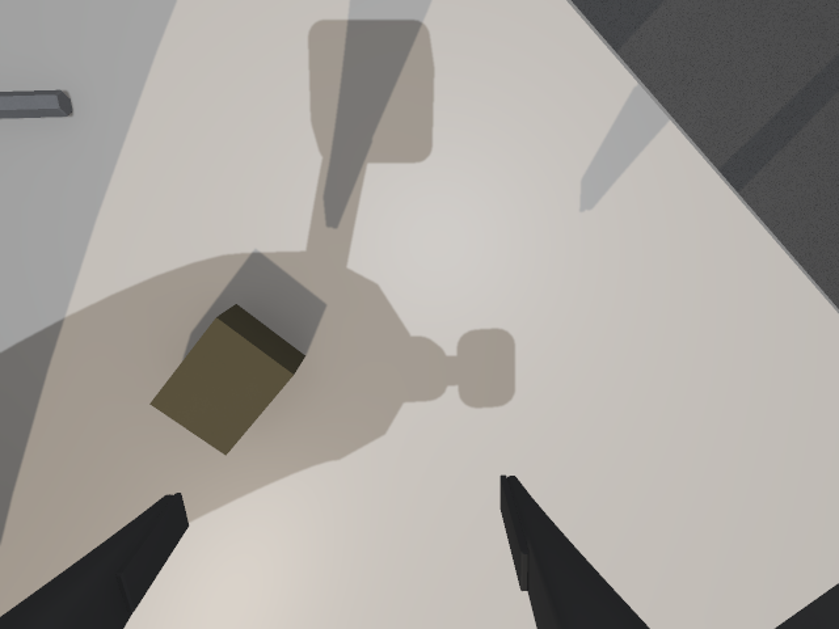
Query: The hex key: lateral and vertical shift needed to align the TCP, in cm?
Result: Move 10.9cm left and 11.0cm up.
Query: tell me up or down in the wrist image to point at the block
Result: It has to go up to point at the block.
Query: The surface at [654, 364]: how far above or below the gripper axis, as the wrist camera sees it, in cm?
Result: That's 1.1cm up, gripper frame.
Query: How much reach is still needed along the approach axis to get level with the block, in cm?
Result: Still 4.9cm.
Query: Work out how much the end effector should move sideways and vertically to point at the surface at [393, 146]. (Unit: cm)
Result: Shift 1.3cm right and 9.7cm up.
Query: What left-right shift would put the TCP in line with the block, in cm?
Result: Roughly 4.9cm left.
